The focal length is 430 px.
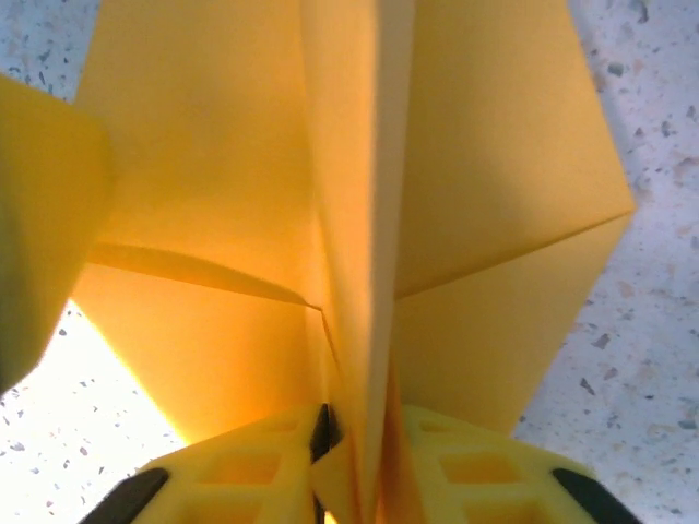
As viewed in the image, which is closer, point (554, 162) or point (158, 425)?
point (554, 162)

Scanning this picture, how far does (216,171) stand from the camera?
9.1 cm

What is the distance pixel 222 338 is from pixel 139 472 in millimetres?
38

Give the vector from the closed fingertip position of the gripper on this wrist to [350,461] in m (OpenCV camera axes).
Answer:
(-0.002, -0.001, -0.020)

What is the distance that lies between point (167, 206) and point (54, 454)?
0.079 metres

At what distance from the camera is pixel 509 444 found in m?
0.069

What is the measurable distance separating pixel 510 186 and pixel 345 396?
53 millimetres

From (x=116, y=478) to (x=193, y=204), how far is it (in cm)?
7.8

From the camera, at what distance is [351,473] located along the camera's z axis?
0.071 metres

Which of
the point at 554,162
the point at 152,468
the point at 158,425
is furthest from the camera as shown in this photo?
the point at 158,425

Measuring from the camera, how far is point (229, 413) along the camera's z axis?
100 millimetres

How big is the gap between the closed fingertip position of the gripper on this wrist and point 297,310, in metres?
0.028

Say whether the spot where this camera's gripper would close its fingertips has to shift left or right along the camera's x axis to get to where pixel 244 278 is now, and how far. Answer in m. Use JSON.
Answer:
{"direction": "left", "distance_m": 0.025}

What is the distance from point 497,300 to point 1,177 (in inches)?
3.22

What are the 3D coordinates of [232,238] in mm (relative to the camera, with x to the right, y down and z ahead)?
(-26, -6, 93)

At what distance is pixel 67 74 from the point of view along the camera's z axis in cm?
9.9

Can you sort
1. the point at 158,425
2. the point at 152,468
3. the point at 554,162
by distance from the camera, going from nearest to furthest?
1. the point at 152,468
2. the point at 554,162
3. the point at 158,425

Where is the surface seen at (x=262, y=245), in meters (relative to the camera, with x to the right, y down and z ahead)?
(-0.019, -0.005, 0.093)

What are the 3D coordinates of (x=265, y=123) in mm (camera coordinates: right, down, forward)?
(-18, -30, 88)

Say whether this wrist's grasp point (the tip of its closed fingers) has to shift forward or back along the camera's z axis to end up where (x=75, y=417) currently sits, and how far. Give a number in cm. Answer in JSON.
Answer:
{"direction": "forward", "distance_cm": 1.9}

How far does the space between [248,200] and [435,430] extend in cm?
5.9

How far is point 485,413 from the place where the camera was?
0.305ft

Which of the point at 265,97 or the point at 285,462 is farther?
the point at 265,97

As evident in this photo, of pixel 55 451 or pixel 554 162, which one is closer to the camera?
pixel 554 162

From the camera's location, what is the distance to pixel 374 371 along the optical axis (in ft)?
0.242

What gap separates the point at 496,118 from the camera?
83 mm

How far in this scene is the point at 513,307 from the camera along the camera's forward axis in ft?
0.291
